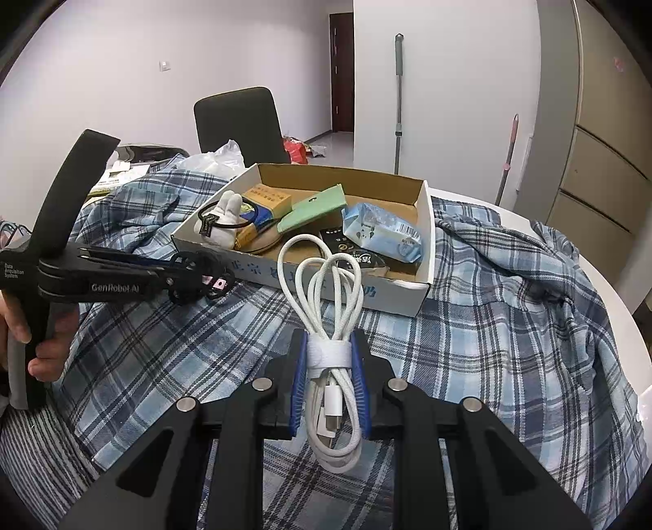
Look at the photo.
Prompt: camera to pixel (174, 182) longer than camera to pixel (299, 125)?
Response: No

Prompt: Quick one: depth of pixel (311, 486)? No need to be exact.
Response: Roughly 10 cm

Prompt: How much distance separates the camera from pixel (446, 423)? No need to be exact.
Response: Roughly 6 cm

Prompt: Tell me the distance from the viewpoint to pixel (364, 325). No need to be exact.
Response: Roughly 19 cm

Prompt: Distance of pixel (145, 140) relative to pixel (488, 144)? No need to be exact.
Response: Roughly 206 cm

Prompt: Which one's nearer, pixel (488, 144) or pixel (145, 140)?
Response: Pixel (488, 144)

